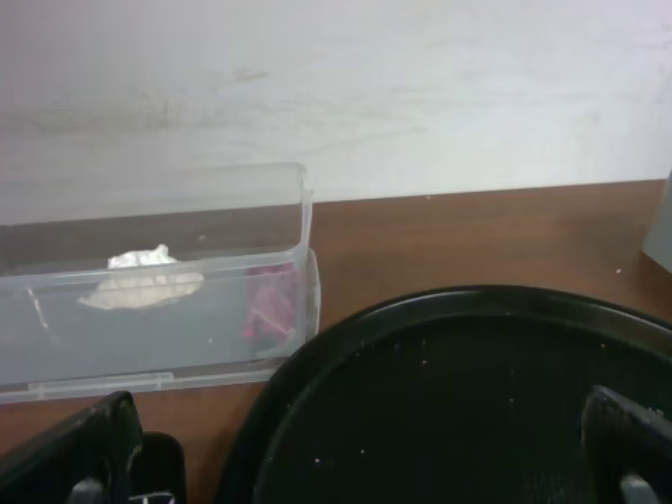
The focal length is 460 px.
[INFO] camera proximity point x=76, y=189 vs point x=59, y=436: Point x=59, y=436
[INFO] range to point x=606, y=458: 3.3 in
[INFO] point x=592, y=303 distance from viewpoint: 14.2 in
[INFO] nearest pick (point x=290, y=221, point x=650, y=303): Point x=650, y=303
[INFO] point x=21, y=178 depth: 23.8 in
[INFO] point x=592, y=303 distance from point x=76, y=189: 24.4 in
